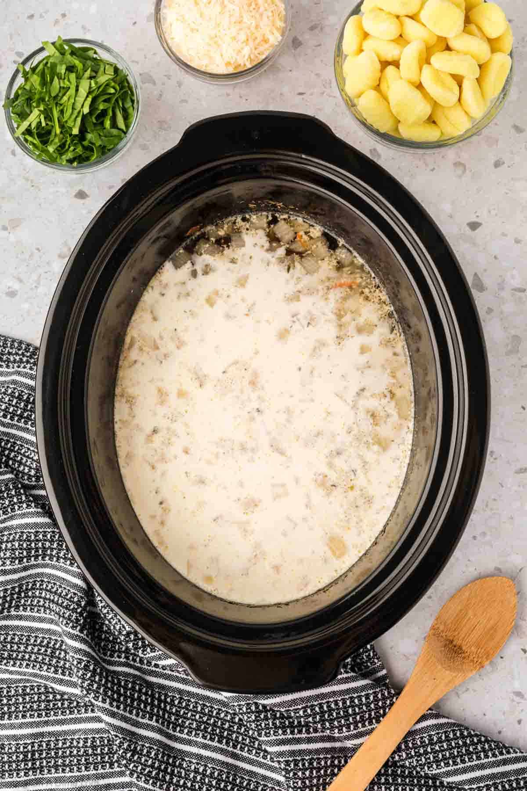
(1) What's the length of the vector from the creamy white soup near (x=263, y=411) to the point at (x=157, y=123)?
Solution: 19.9 cm
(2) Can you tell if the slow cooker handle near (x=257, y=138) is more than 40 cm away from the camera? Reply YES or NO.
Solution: YES
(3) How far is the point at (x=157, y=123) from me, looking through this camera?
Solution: 72.2 cm
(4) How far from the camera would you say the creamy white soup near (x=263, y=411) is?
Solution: 70.6 cm
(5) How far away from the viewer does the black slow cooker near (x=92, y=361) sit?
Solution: 68.0 cm
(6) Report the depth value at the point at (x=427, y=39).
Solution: 64.2 cm
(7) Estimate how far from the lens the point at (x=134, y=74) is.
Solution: 72.6 cm
